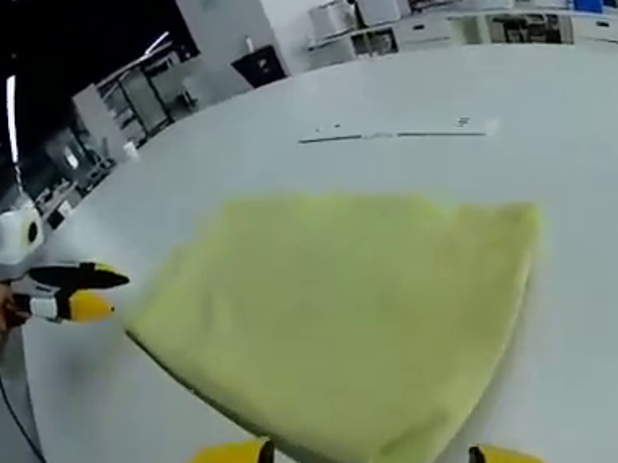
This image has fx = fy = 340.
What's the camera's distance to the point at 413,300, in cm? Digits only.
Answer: 20.5
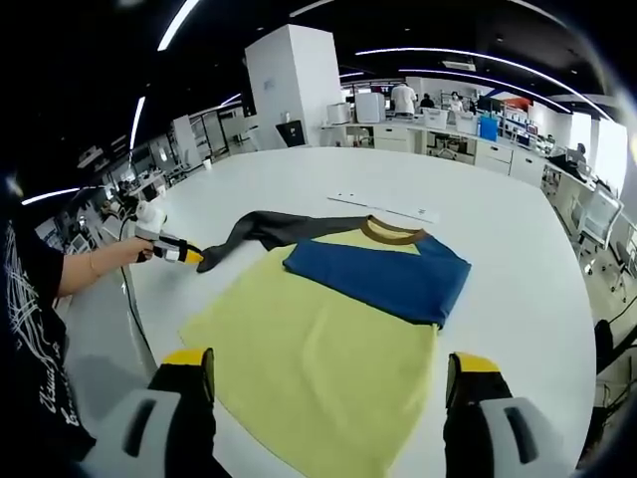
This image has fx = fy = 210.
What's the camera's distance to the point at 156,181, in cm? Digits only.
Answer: 353.0
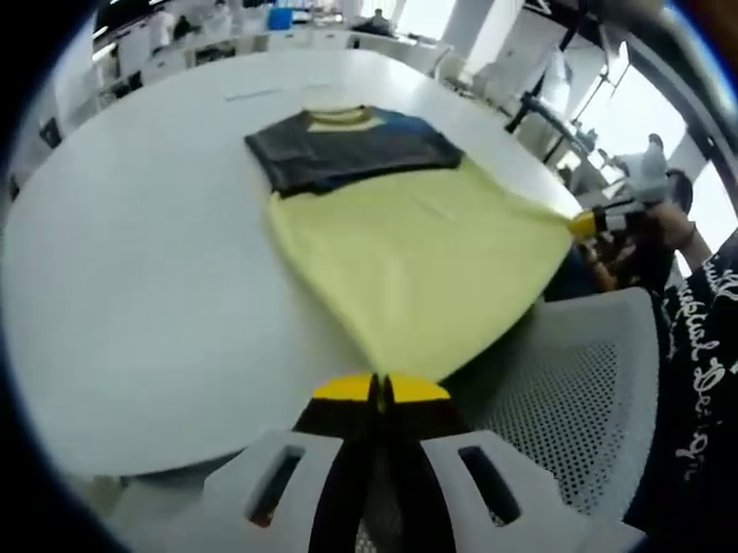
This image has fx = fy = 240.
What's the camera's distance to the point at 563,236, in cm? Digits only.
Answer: 27.6
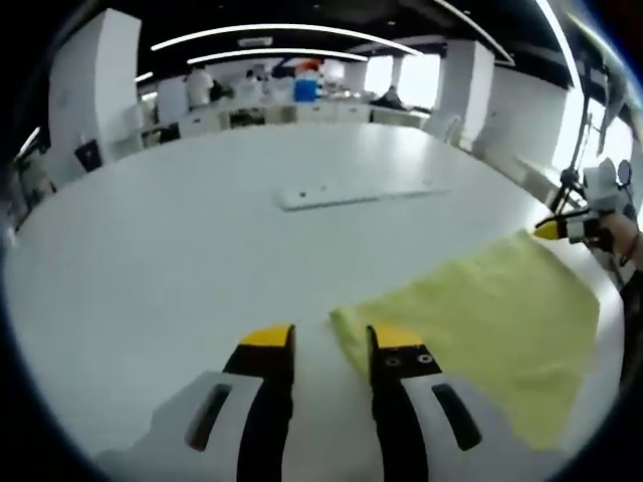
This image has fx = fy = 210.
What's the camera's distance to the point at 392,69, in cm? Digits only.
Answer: 420.9
